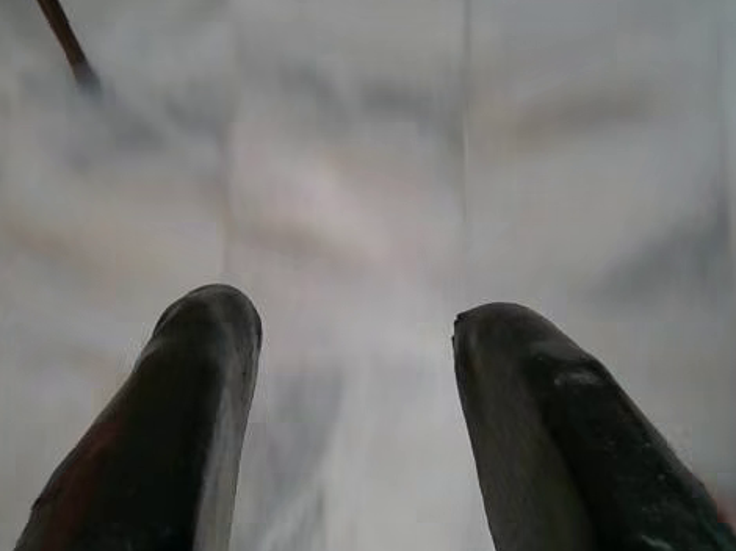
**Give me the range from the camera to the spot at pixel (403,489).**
Its depth is about 0.718 m.

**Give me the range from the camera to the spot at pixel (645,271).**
Its depth is about 0.867 m.

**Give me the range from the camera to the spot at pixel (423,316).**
Its depth is about 0.779 m.

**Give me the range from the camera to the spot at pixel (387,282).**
Its depth is about 0.785 m.

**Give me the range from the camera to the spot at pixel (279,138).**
Its depth is about 0.827 m.

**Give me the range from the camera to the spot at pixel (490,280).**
Its depth is about 0.813 m.

